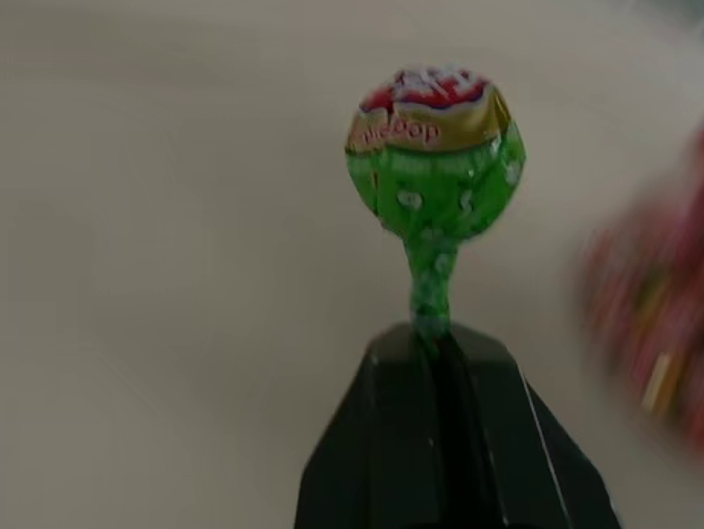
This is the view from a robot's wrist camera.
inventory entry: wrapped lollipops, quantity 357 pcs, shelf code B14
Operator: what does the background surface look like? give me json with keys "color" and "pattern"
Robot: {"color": "beige-grey", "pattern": "plain"}
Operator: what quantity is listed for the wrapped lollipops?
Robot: the entry lists 357 pcs of wrapped lollipops.
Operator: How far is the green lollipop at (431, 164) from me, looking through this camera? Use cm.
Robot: about 9.5 cm
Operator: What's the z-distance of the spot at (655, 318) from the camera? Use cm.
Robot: about 23.2 cm
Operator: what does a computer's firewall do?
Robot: it monitors network traffic and blocks connections that its rules don't allow.
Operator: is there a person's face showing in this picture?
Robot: no, there's no face in the picture.
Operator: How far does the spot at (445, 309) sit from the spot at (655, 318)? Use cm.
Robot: about 16.5 cm
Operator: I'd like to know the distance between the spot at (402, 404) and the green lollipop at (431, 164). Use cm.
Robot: about 4.3 cm
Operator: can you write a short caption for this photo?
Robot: a dark gripper holds a wrapped lollipop over a pale surface, with a blurry reddish shape off to the right.
